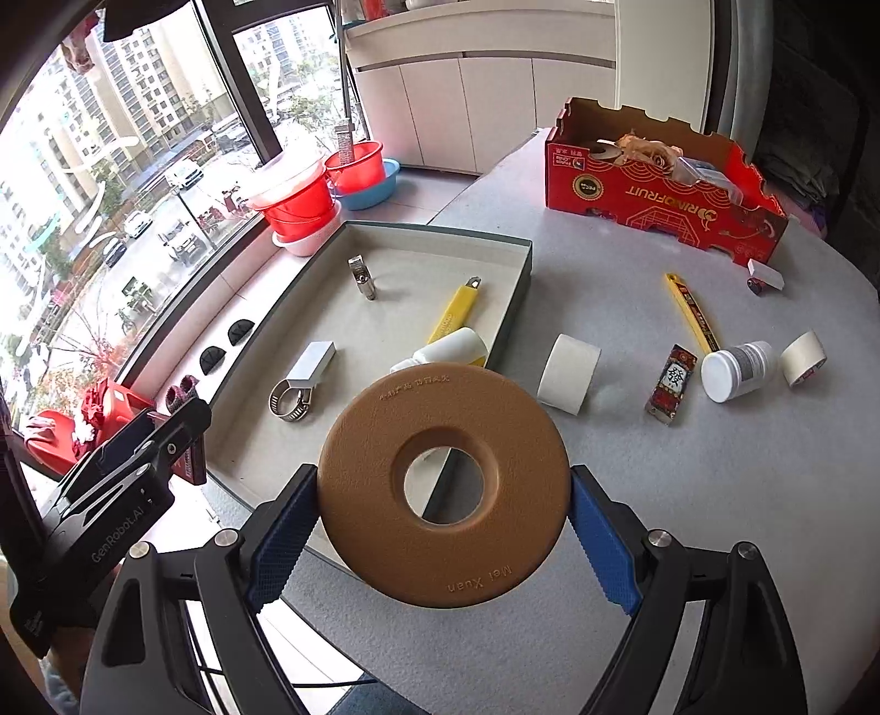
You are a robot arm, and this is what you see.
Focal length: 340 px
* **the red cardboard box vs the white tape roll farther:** The red cardboard box
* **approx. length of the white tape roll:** 47mm
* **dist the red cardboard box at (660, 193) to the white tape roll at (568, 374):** 252mm
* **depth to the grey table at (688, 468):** 191mm
